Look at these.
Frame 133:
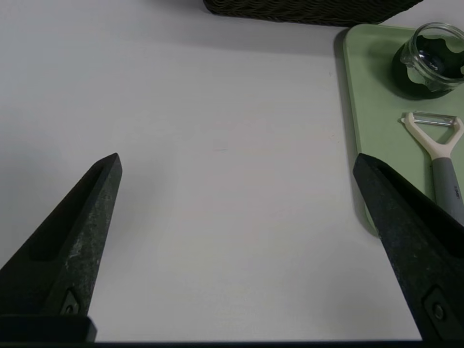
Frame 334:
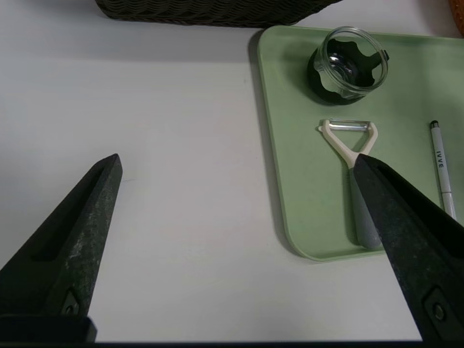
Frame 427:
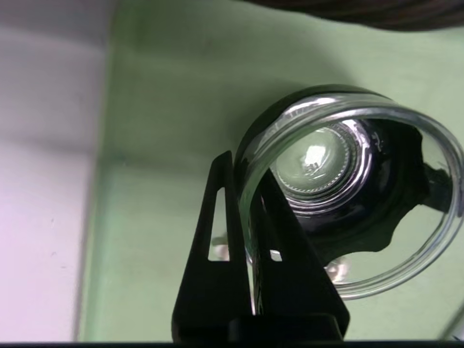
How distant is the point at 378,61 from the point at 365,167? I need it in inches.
1.9
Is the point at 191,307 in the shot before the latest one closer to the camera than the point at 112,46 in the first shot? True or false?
True
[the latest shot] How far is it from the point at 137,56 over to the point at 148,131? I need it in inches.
1.3
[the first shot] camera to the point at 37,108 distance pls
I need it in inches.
12.1
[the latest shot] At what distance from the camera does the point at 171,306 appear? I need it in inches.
6.7
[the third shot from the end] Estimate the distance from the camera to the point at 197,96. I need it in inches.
13.4
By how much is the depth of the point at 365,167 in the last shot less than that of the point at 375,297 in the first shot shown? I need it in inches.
6.6
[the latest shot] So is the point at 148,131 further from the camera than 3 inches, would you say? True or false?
True
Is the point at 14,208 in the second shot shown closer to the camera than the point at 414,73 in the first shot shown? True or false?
True
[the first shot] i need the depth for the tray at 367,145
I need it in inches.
14.0
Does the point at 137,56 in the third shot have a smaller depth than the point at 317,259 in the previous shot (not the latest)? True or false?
True
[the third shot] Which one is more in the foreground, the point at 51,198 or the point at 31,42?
point at 31,42
